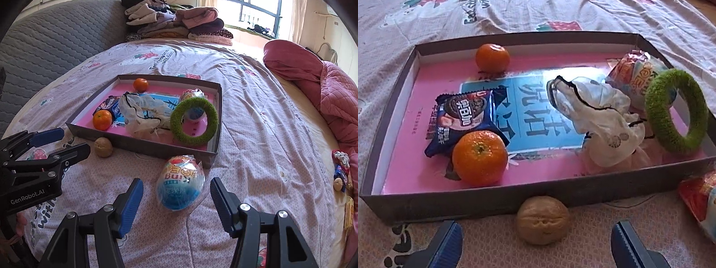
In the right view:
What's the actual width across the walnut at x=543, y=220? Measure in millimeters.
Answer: Looks like 34 millimeters.
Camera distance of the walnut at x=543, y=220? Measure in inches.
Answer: Its depth is about 6.4 inches.
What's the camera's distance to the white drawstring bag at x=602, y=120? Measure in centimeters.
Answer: Roughly 17.0 centimeters.
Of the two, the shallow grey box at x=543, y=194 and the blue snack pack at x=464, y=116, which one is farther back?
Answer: The blue snack pack, it's more distant.
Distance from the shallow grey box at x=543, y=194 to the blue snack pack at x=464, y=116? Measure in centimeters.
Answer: Around 9.7 centimeters, point to point.
